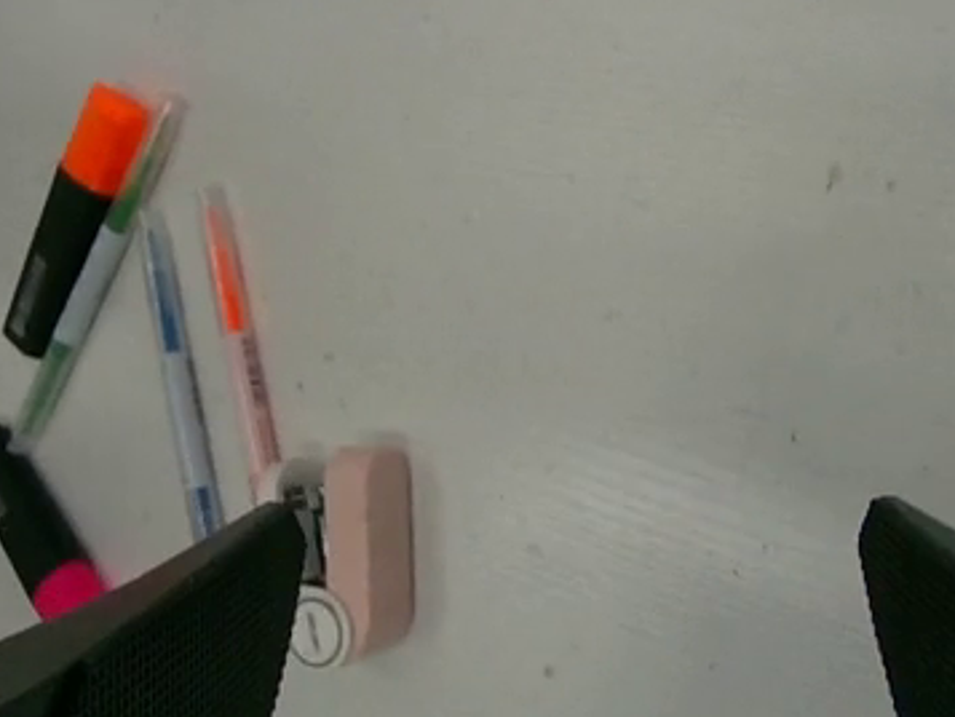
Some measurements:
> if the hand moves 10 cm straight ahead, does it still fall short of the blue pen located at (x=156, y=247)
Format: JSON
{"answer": true}
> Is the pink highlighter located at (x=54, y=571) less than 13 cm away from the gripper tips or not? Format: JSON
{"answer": false}
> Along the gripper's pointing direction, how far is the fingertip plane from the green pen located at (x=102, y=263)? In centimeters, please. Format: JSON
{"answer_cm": 18.9}
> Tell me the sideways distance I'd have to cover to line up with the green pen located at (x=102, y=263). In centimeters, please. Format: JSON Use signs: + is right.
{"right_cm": -17.4}
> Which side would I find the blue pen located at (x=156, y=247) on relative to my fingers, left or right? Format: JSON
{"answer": "left"}
